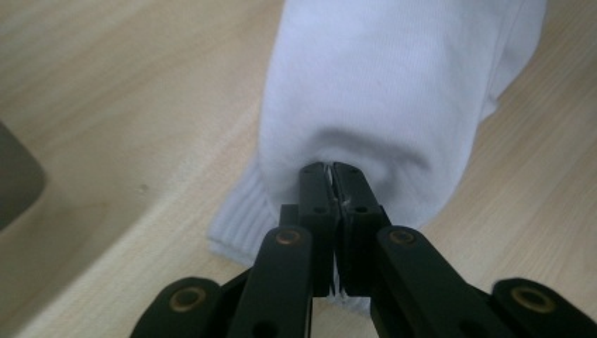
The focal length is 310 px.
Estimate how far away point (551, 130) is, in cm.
15.2
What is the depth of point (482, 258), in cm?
13.7
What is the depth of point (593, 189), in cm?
15.2
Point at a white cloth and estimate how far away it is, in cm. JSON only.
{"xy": [392, 69], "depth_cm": 9.6}
